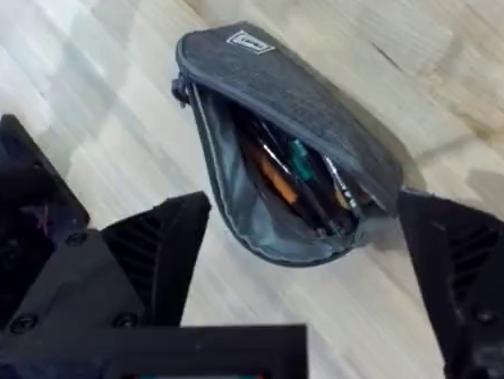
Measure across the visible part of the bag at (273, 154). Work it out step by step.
Physical span ≈ 20.7 cm
Edge pixels: (176, 51), (358, 244)
Span in pixels = √((358 − 176)² + (244 − 51)²) = 265 px
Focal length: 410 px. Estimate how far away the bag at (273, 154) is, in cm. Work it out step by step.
Depth = focal length × physical span ÷ span in pixels = 410 × 20.7 ÷ 265 = 32.0 cm
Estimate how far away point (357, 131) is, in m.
0.30
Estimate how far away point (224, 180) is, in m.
0.32
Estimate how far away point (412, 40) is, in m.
0.33
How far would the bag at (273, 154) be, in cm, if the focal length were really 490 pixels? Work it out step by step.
Depth = focal length × physical span ÷ span in pixels = 490 × 20.7 ÷ 265 = 38.3 cm
